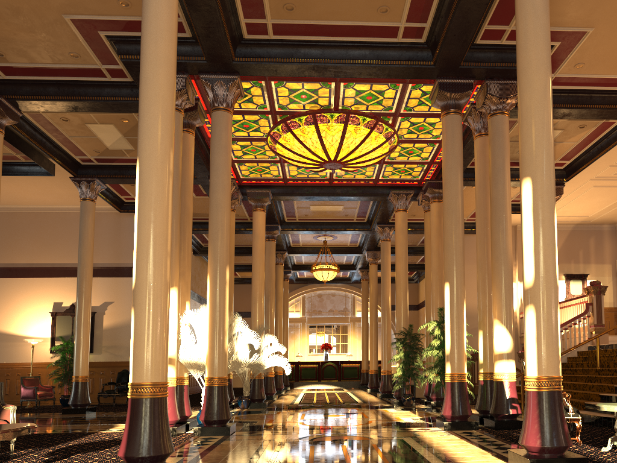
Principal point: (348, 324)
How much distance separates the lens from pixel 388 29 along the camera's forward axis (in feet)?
26.4

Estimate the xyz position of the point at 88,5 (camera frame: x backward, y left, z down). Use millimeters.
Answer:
(-7426, 3771, -4522)

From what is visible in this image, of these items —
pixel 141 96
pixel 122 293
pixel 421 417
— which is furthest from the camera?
pixel 122 293

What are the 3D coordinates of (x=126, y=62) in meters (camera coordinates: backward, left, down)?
(-8.29, 3.59, -4.15)

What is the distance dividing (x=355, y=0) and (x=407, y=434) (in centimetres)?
636

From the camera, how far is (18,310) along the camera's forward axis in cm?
1643

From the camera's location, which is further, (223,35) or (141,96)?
(223,35)

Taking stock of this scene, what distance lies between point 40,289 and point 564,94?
1563 cm

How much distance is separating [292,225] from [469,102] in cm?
941

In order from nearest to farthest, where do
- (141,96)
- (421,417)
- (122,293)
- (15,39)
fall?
(141,96)
(15,39)
(421,417)
(122,293)

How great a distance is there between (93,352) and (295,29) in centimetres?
1230

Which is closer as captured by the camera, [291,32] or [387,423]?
[291,32]

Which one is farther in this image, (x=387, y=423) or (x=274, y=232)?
(x=274, y=232)

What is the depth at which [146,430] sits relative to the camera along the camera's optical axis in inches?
193

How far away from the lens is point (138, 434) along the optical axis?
4.88 m

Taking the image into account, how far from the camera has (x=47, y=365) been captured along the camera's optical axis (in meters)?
16.3

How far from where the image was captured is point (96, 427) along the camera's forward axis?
9628 millimetres

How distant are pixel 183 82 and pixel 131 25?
1.06m

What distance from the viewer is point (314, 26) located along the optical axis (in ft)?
26.1

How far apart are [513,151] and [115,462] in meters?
11.0

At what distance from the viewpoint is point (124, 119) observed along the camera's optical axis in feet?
35.4

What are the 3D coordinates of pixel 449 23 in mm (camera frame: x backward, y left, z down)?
(-7504, -1372, -4319)

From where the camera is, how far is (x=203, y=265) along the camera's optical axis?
79.4ft
